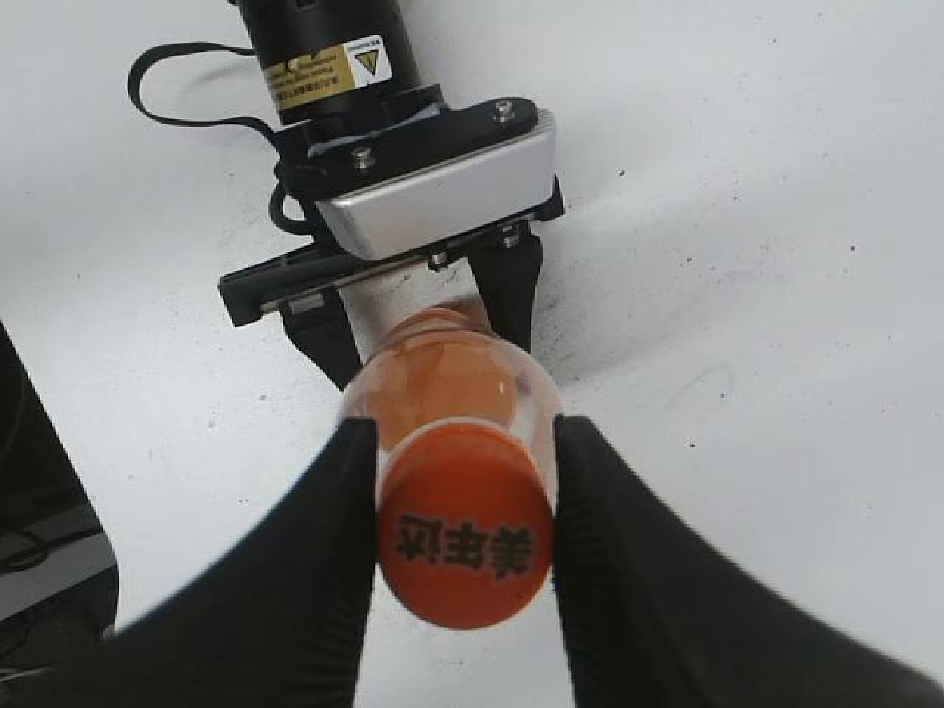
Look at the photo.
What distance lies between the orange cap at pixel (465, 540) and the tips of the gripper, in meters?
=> About 0.017 meters
